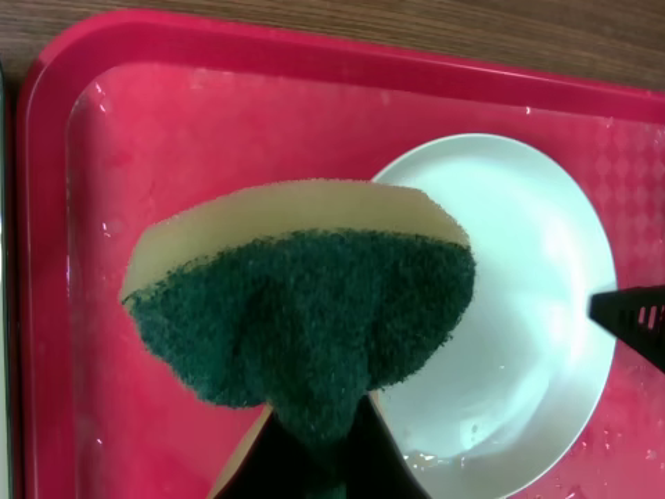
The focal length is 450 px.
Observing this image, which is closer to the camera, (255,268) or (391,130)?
(255,268)

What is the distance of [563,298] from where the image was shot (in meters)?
0.262

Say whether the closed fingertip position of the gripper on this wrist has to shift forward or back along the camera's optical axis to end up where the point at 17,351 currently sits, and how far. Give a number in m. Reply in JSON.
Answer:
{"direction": "forward", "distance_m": 0.066}

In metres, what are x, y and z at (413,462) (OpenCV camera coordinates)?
(0.042, 0.110, 0.231)

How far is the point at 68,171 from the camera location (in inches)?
6.89

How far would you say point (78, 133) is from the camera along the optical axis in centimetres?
17.6

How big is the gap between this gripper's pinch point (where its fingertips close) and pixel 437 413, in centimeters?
16.1

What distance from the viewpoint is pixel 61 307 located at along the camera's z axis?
0.172 meters

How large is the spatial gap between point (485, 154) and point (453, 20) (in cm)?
7.9

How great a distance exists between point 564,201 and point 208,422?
0.216m

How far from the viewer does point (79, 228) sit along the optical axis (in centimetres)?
17.7

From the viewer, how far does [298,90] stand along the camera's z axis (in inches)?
8.23

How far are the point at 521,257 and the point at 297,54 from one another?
159mm

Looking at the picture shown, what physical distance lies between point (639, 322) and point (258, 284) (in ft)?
0.808

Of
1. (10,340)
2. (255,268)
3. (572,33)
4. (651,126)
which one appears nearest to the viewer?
(255,268)

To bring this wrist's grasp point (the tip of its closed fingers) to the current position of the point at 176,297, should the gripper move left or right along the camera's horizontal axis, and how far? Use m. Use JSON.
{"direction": "left", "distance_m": 0.021}

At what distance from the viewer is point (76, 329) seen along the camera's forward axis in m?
0.177

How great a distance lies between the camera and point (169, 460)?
0.191m

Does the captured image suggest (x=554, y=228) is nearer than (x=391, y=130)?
No

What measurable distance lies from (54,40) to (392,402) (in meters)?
0.211

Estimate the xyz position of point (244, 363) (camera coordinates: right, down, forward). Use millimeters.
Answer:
(-14, 19, 73)

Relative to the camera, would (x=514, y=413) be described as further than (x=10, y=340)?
Yes

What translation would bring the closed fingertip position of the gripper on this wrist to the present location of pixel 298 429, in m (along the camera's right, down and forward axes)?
(-0.004, -0.005, -0.023)

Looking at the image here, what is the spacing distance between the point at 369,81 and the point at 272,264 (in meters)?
0.177

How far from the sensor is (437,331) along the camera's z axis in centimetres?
7.8

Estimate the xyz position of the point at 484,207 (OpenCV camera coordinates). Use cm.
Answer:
(8.0, -2.2, 23.7)

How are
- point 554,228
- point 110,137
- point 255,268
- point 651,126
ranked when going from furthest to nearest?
point 651,126 → point 554,228 → point 110,137 → point 255,268
